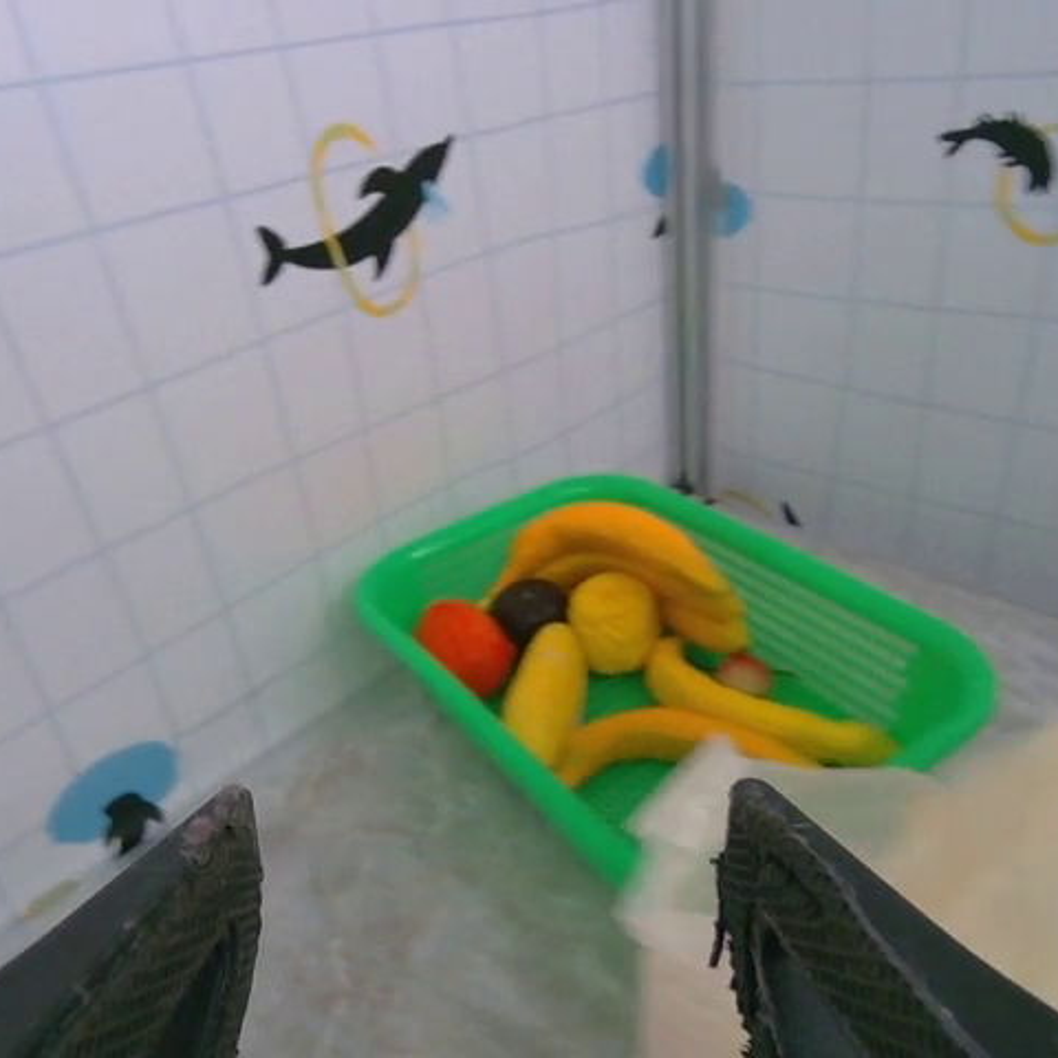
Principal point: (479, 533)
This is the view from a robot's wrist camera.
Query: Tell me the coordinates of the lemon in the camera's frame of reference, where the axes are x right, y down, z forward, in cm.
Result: [9.4, 5.6, 62.1]
